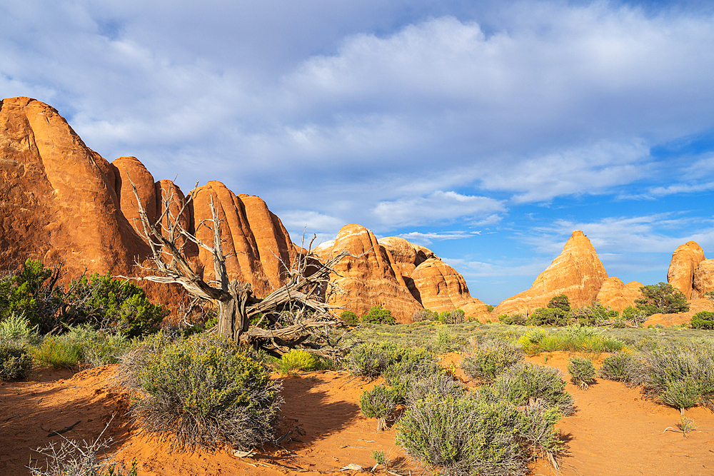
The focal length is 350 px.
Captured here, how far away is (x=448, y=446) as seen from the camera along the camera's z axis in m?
3.97

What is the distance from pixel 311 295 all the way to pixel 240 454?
6.18 m

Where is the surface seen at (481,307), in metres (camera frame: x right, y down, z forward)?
(19.81, 11.12, 55.38)

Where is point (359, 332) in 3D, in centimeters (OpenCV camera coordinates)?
(15, 583, 2155)

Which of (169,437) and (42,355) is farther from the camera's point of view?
(42,355)

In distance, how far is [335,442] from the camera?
17.7 ft

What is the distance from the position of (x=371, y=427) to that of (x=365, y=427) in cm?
12

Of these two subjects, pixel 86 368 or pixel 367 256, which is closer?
pixel 86 368

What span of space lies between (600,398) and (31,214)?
1155 inches

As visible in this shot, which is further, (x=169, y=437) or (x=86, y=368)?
(x=86, y=368)

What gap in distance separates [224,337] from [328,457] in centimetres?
337

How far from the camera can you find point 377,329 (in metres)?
30.5

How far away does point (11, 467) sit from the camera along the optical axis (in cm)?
363

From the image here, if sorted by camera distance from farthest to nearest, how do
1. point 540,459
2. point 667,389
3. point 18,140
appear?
1. point 18,140
2. point 667,389
3. point 540,459

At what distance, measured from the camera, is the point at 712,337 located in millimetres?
18672

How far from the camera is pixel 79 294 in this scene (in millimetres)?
13984

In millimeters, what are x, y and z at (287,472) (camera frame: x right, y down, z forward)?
(-788, 2659, 3943)

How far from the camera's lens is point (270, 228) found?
43.9 meters

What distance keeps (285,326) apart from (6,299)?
30.0ft

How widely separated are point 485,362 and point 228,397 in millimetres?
6811

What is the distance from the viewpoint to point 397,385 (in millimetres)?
6773

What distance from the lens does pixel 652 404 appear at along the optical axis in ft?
25.2

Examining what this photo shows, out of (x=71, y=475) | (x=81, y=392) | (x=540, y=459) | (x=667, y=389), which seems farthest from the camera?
(x=667, y=389)
